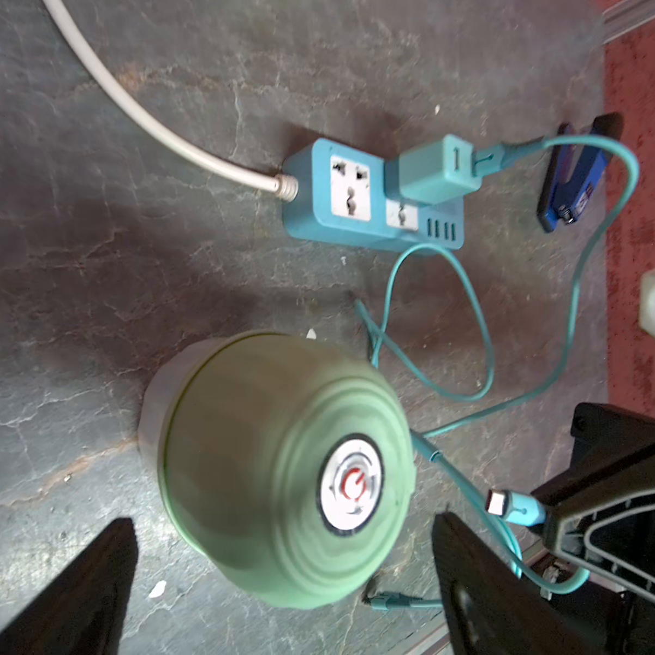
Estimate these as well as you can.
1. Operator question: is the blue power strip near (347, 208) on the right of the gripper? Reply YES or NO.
YES
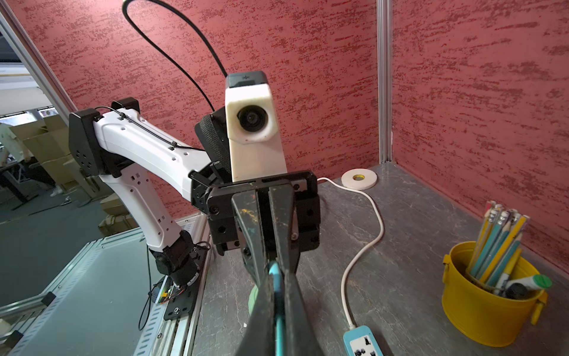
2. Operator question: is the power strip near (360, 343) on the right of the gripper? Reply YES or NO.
YES
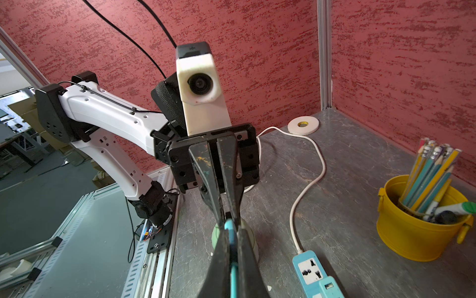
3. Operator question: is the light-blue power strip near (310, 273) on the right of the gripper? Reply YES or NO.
YES
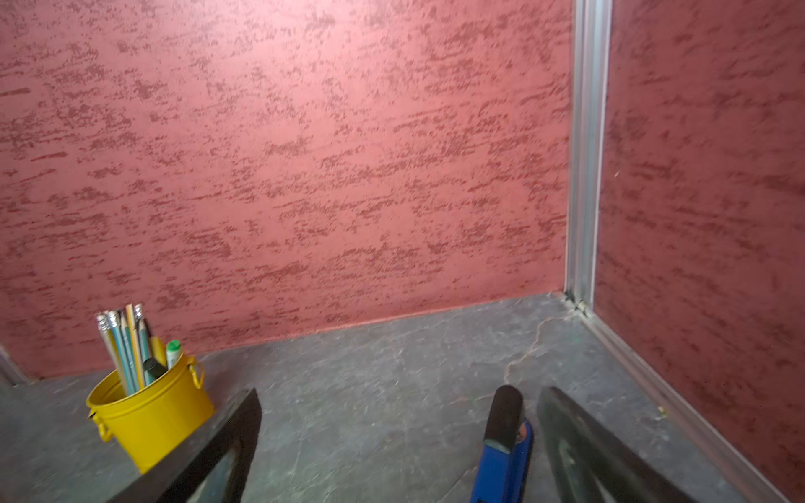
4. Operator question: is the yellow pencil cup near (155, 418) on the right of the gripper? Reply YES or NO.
NO
